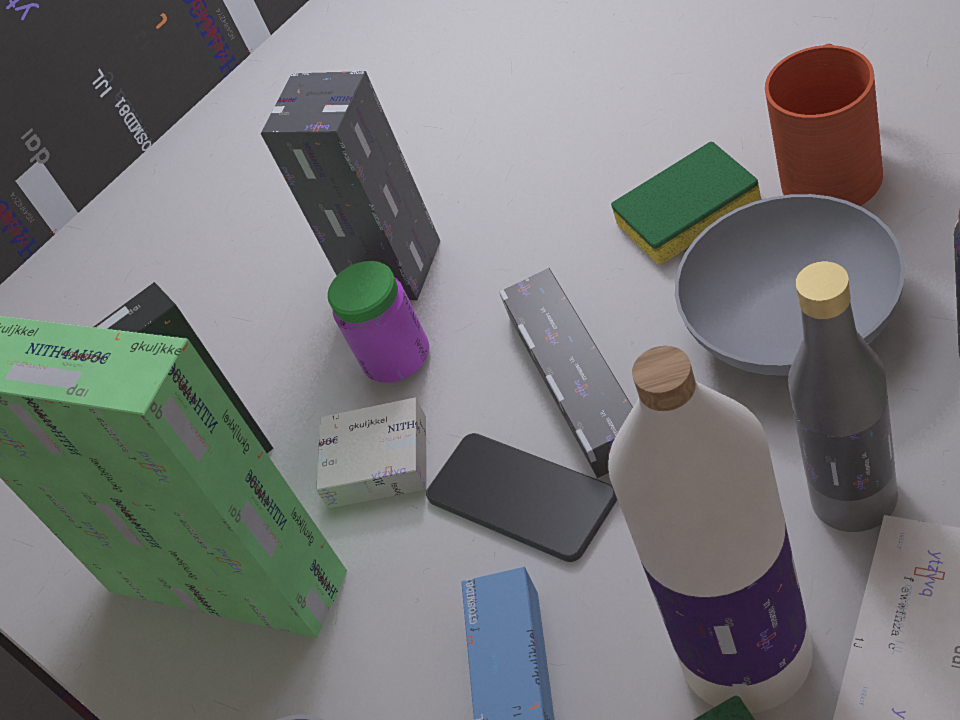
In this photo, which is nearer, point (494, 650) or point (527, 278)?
point (494, 650)

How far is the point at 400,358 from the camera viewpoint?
3.790ft

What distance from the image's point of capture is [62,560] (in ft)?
3.810

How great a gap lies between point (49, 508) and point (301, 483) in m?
0.207

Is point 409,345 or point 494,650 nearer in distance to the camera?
point 494,650

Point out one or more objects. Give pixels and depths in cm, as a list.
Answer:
- bottle (711, 535): 75.0 cm
- sponge (684, 201): 118.0 cm

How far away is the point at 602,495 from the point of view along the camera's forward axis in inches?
40.99

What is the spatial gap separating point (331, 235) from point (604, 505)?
34.2 cm

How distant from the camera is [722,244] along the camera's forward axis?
113.0 centimetres

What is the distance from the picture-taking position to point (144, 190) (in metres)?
1.444

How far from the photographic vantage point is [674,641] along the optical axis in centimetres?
88.3

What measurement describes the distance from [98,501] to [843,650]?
514 mm

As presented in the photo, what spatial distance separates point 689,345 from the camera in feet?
3.665

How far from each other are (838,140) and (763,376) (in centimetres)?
19.6

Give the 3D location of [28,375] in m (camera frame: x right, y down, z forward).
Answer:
(-0.284, 0.010, 0.883)

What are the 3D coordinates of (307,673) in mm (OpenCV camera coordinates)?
(-126, 229, 1027)

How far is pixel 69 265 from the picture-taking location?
1.402m

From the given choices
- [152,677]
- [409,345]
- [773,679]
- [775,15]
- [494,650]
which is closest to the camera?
[773,679]
